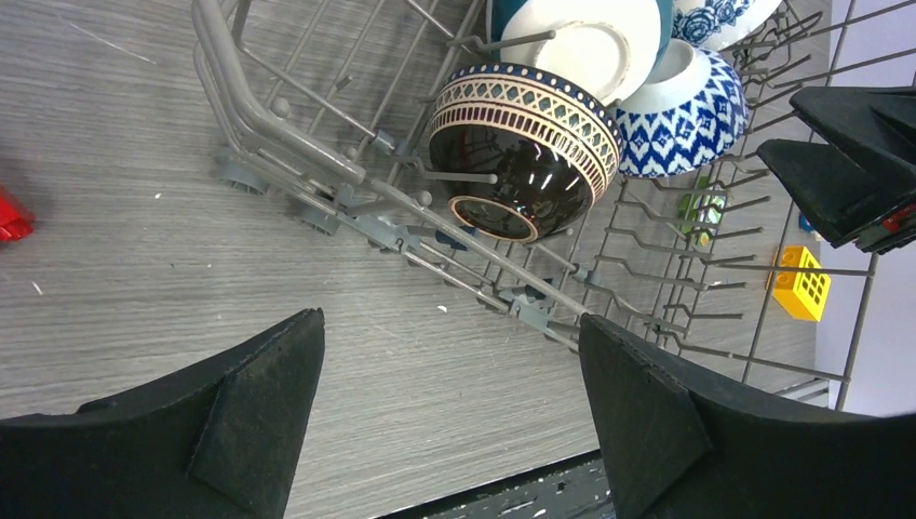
In which lateral direction, left or right, does the blue-white zigzag bowl seen at (x=682, y=118) sit relative to the gripper?
Options: right | left
right
How far does the hand have to reach forward to get level with the blue-white zigzag bowl seen at (x=682, y=118)?
Options: 8 in | 17 in | 37 in | 80 in
8 in
What depth does the camera see the dark brown bowl seen at (x=523, y=129) at?
Options: 9 in | 17 in | 12 in | 6 in
9 in
left or right of the gripper, the dark brown bowl seen at (x=523, y=129)?
Options: left | right
right
